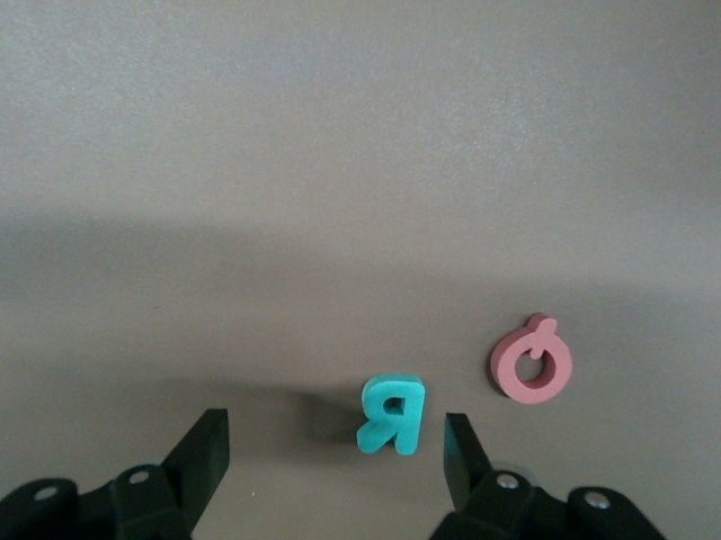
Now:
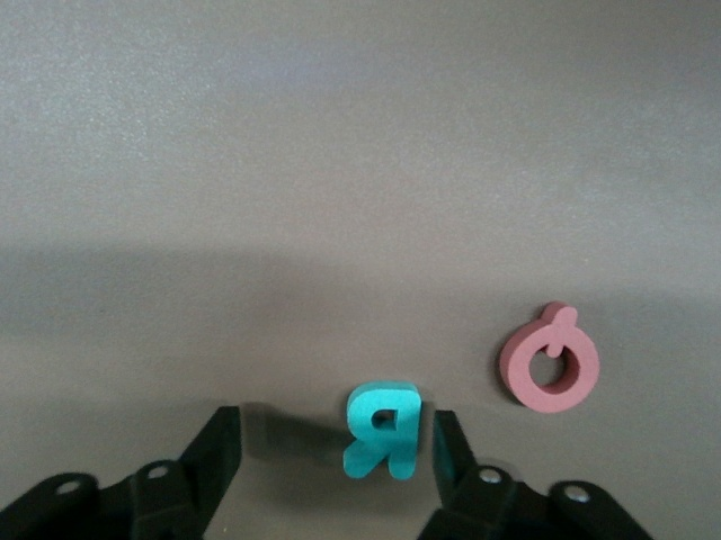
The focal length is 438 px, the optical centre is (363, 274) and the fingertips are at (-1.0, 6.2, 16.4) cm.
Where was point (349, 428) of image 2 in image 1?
[364, 412]
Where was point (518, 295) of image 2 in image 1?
[509, 306]
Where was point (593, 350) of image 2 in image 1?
[567, 354]
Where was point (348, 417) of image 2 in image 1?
[363, 403]
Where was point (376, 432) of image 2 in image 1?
[387, 416]
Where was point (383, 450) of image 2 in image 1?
[391, 431]
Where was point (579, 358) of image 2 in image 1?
[556, 360]
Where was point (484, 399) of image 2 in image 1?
[476, 391]
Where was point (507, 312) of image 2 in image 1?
[497, 318]
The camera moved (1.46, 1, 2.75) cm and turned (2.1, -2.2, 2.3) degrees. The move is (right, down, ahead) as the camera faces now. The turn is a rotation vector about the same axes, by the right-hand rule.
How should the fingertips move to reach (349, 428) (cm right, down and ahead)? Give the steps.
In image 1: (364, 412)
Lens distortion: small
Without the rotation = (364, 412) rotated by (-2.1, 2.2, -2.3) degrees = (387, 430)
Disparity in x = 387 − 349 = 38 px
Pixels from centre = 387 − 363 = 24 px
Depth = (focal length × move right − pixels from centre × move ahead) ÷ disparity = (438 × 1.46 − 24 × 2.75) ÷ 38 = (639.48 − 66) ÷ 38 = 573.48 ÷ 38 = 15.1 cm
Right of the camera = (x − centre x) × depth ÷ focal length = (349 − 363) × 15.1 ÷ 438 = -0.5 cm
Down from the camera = (y − centre y) × depth ÷ focal length = (428 − 274) × 15.1 ÷ 438 = 5.3 cm
From the fingertips = (right, down, depth) − fingertips = (-0.5, 5.3, 15.1) − (-1.0, 6.2, 16.4) = (0.5, -0.9, -1.3) cm
If I closed now, would that point be between the fingertips? yes
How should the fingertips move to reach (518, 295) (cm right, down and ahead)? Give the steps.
In image 1: (509, 306)
Lens distortion: small
Without the rotation = (509, 306) rotated by (-2.1, 2.2, -2.3) degrees = (530, 316)
Disparity in y = 316 − 295 = 21 px
Pixels from centre = 316 − 274 = 42 px
Depth = (focal length × move down − pixels from centre × move ahead) ÷ disparity = (438 × 1 − 42 × 2.75) ÷ 21 = (438 − 115.5) ÷ 21 = 322.5 ÷ 21 = 15.4 cm
Right of the camera = (x − centre x) × depth ÷ focal length = (518 − 363) × 15.4 ÷ 438 = 5.4 cm
Down from the camera = (y − centre y) × depth ÷ focal length = (295 − 274) × 15.4 ÷ 438 = 0.7 cm
From the fingertips = (right, down, depth) − fingertips = (5.4, 0.7, 15.4) − (-1.0, 6.2, 16.4) = (6.4, -5.5, -1.0) cm
If I closed now, would that point be between the fingertips? no
